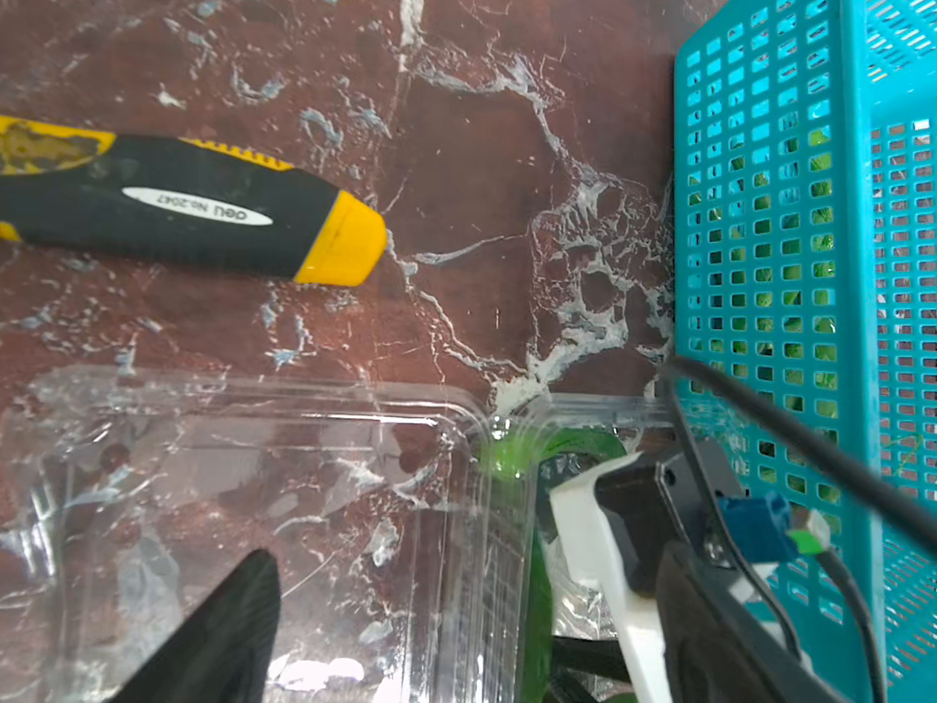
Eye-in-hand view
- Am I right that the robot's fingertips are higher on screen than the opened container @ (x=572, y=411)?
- No.
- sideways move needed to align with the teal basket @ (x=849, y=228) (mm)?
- Right by 151 mm.
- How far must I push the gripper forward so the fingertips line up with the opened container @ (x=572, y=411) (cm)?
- About 13.0 cm.
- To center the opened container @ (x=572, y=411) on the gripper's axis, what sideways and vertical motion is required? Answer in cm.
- Right by 5.2 cm; down by 7.4 cm.
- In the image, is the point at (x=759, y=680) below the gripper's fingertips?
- Yes.
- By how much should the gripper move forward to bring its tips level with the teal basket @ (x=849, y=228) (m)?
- About 0.121 m.
